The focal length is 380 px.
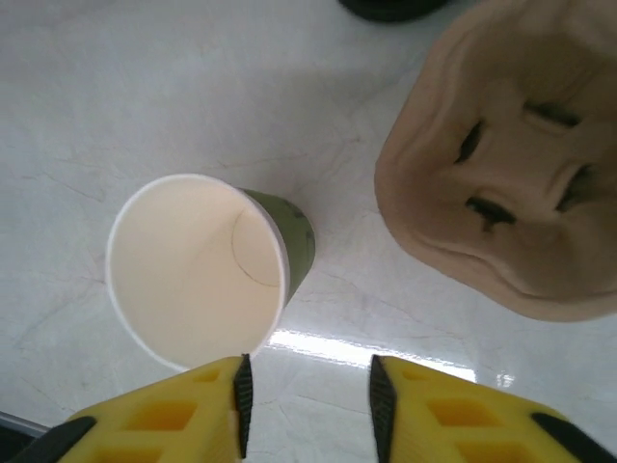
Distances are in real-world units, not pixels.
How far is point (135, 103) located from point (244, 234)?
0.130 metres

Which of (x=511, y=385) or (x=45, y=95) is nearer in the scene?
(x=511, y=385)

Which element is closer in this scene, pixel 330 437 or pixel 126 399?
pixel 126 399

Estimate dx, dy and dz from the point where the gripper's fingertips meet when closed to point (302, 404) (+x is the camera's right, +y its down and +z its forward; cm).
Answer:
(-0.3, 9.1, 18.5)

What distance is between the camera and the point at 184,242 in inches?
8.50

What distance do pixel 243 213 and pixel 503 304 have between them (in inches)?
7.12

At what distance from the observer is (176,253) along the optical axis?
0.210 metres

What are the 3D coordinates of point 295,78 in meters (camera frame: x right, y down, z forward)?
(-0.006, -0.102, 0.250)

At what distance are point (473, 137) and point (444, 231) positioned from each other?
0.050 metres

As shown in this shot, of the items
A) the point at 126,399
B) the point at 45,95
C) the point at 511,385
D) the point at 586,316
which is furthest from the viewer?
the point at 45,95

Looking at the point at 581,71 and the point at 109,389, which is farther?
the point at 109,389

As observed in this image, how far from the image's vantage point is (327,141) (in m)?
0.249

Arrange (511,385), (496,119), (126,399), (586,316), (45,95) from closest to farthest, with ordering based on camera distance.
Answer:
(126,399) < (586,316) < (496,119) < (511,385) < (45,95)

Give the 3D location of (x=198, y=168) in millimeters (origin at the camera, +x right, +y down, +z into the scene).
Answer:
(-77, -47, 277)

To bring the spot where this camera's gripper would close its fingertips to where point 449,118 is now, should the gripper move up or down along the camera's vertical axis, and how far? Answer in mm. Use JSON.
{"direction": "up", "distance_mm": 78}

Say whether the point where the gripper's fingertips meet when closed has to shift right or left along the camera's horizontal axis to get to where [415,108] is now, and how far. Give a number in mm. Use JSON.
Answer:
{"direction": "right", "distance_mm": 40}

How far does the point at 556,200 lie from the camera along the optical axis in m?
0.163

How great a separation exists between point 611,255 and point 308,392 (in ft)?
0.679

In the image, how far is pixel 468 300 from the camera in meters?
0.238

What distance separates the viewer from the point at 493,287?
140 mm

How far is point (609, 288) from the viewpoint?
0.424 feet

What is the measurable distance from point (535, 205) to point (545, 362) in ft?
0.394

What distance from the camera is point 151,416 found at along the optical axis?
7.0 cm

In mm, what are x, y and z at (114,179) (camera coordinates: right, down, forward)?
(-150, -42, 297)

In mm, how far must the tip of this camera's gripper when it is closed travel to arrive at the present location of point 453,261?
78

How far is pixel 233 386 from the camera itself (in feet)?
0.251

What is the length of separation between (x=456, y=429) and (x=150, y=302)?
163 mm
